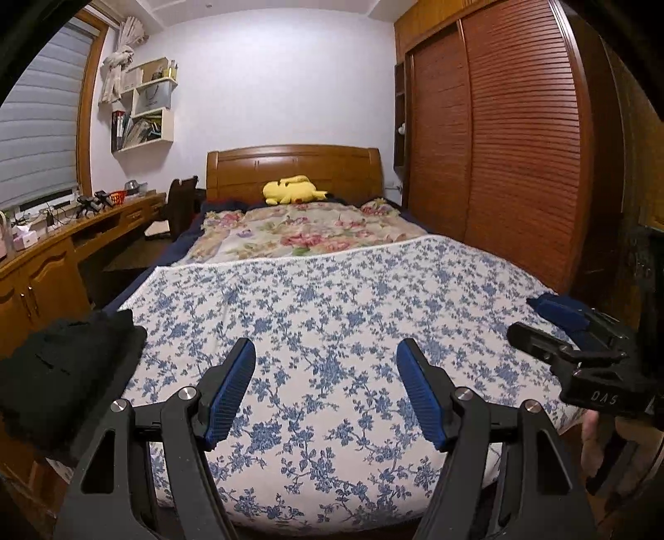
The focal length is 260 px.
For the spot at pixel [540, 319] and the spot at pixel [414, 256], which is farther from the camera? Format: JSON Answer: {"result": "spot at pixel [414, 256]"}
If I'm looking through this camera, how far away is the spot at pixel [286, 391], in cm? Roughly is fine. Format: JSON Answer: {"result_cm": 41}
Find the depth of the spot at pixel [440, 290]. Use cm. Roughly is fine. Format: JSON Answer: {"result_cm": 73}
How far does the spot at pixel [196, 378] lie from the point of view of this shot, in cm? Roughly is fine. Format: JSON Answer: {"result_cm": 41}
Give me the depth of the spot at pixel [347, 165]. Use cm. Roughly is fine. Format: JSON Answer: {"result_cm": 200}
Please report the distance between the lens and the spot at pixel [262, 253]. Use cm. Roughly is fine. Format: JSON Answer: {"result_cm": 105}
